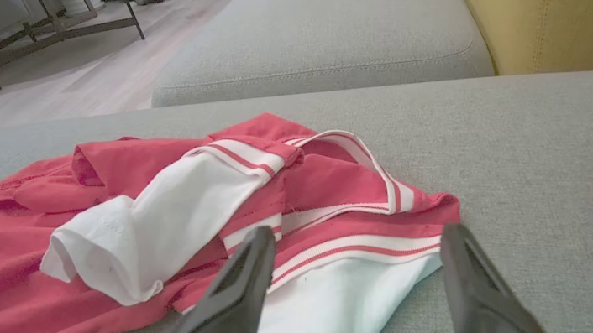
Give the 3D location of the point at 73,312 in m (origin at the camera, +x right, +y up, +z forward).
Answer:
(-0.126, -0.083, 0.243)

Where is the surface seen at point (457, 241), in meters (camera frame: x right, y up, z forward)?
(0.038, -0.018, 0.094)

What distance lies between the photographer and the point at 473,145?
304mm

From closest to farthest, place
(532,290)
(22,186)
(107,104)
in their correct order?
(532,290) → (22,186) → (107,104)

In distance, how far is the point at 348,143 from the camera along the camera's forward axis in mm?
275

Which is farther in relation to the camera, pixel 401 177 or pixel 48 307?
pixel 401 177

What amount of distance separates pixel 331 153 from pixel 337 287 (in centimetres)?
10.2

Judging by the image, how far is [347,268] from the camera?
212 mm

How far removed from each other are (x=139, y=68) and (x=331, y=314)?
2012mm

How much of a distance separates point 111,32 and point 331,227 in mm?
2844

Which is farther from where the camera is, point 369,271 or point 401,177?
point 401,177

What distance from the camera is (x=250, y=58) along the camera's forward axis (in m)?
0.69

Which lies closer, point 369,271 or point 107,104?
point 369,271

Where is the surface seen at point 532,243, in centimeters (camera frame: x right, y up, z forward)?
(13.5, -4.4, 21.7)

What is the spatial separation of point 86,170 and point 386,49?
1.491ft

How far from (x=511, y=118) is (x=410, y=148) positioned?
0.10 metres

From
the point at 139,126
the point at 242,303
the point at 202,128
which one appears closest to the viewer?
the point at 242,303

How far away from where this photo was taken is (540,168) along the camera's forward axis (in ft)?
0.88

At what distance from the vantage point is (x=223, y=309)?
0.263 ft

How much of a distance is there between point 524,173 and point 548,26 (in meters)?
0.34

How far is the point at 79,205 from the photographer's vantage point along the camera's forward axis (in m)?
0.32

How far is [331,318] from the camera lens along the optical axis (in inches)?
7.45

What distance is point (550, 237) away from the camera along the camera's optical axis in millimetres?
218
